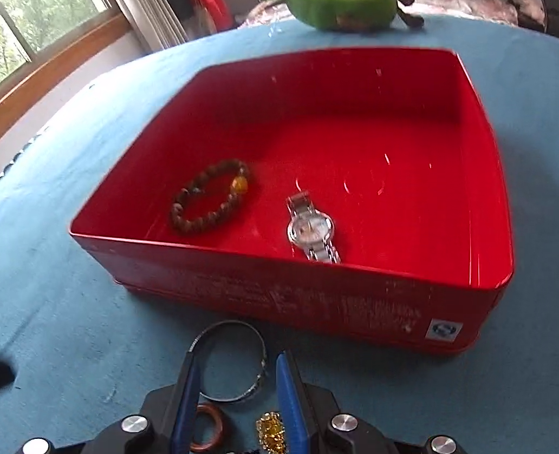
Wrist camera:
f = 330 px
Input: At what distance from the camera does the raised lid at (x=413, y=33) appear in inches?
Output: I can't find the raised lid in this picture.
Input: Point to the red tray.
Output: (x=346, y=302)
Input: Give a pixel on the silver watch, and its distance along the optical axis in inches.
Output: (x=311, y=229), 8.6 inches
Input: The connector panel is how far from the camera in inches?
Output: This photo doesn't show any connector panel.
